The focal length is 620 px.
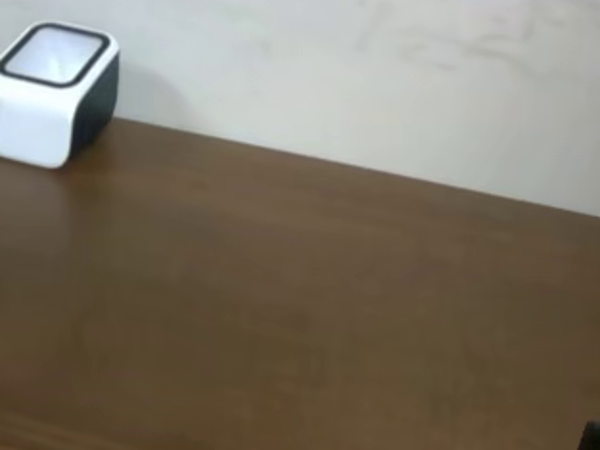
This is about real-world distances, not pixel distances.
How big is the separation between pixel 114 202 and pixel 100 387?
0.645 feet

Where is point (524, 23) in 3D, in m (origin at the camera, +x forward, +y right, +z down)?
(0.548, 0.195, -0.175)

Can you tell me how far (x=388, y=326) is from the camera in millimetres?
408

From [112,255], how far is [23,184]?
11.9 cm

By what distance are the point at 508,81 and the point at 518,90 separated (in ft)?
0.044

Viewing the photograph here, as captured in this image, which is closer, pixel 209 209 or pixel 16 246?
pixel 16 246

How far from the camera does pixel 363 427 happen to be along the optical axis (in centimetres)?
32.9

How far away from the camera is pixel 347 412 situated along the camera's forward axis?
336 mm

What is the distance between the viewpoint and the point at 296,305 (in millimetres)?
410

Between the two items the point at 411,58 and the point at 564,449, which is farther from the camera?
the point at 411,58

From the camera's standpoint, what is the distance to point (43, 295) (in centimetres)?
36.9

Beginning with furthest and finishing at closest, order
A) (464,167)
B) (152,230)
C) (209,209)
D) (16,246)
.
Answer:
(464,167), (209,209), (152,230), (16,246)

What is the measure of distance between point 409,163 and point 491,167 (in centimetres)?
7.9

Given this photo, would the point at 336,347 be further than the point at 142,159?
No

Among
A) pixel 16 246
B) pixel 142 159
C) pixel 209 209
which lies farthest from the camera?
pixel 142 159

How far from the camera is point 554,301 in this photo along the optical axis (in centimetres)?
47.3

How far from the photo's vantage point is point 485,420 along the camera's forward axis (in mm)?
352

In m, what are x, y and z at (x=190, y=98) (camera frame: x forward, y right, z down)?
(0.612, -0.109, -0.125)

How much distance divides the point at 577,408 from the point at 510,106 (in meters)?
0.304

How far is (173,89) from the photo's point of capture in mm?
609

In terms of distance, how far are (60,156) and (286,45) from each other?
0.229m

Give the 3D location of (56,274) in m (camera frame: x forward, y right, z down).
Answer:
(0.390, -0.156, 0.032)

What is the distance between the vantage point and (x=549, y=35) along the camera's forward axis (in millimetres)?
550
